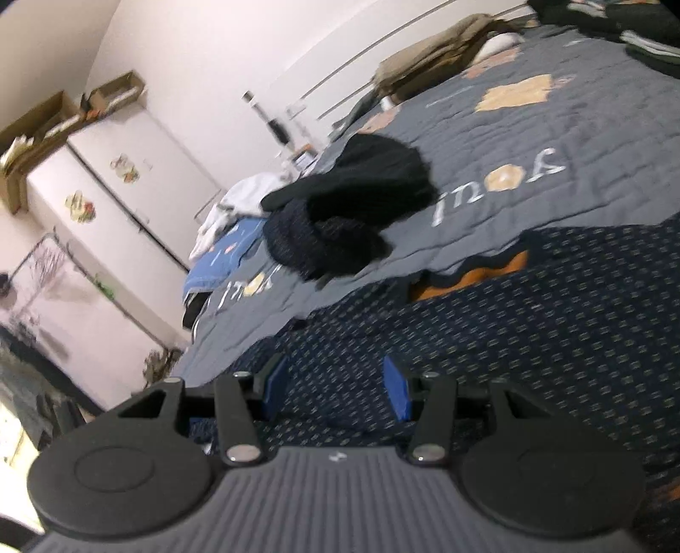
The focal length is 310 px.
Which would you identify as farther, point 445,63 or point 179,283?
point 179,283

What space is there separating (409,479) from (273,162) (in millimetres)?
2190

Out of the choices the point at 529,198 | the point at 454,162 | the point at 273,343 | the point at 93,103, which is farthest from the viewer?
the point at 93,103

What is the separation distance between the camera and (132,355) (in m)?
1.90

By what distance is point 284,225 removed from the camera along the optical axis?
47.3 centimetres

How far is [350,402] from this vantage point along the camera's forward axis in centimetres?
25.0

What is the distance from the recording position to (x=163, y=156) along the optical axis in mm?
2004

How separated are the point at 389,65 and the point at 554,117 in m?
0.98

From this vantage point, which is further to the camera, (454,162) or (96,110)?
(96,110)

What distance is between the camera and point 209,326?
0.71 meters

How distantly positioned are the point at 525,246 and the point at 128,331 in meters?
2.39

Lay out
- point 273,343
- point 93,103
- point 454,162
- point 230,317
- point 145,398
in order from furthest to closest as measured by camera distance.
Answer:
point 93,103 > point 230,317 > point 454,162 > point 273,343 > point 145,398

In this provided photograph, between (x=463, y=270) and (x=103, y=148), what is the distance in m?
2.42

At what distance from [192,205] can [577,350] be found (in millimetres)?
2406

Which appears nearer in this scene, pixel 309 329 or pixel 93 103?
pixel 309 329

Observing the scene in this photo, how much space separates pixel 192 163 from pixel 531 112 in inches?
94.55

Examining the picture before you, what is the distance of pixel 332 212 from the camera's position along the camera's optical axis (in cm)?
45.6

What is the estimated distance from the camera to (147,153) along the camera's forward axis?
6.230ft

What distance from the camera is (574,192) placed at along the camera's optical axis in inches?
10.16

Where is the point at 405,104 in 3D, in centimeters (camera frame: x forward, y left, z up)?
(107.3, -26.7, 71.4)

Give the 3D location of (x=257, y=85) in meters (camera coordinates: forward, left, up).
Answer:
(1.638, 0.495, 1.250)

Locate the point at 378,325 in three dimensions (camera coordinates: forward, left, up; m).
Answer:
(0.290, -0.038, -0.036)

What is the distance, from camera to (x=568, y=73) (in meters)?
0.43
